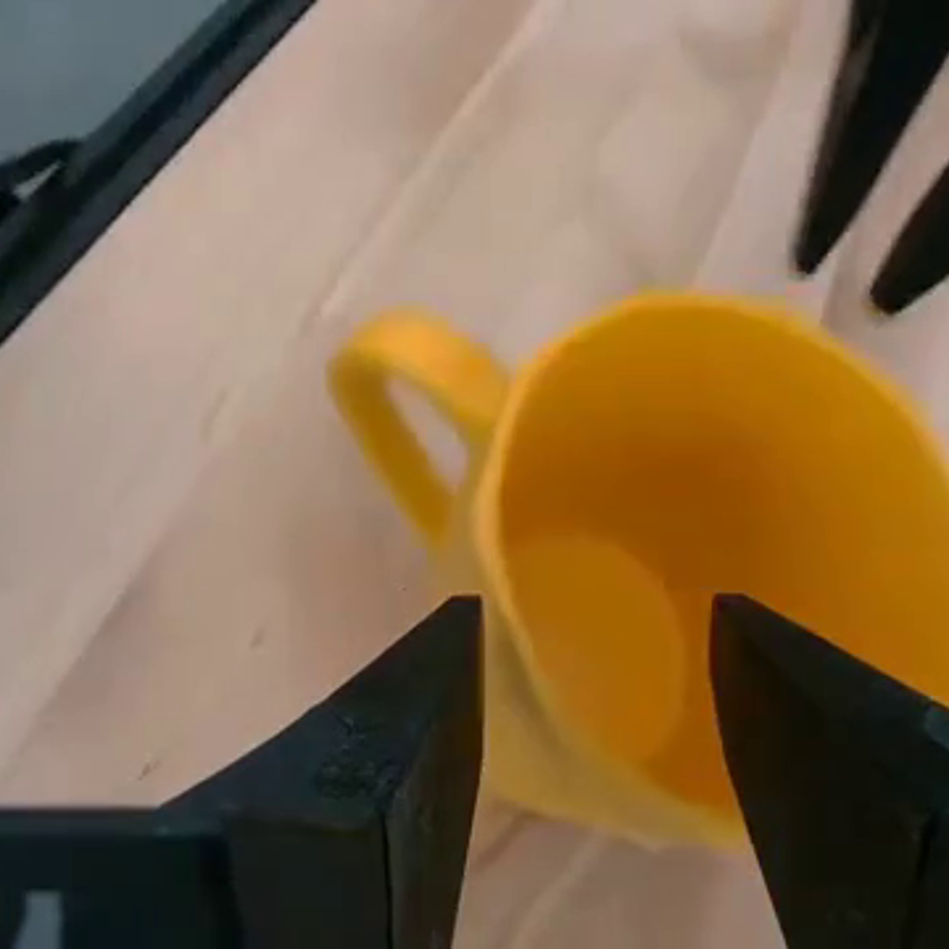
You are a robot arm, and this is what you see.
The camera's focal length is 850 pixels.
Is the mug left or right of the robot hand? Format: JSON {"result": "right"}
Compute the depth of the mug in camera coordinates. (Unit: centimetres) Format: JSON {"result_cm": 17.1}
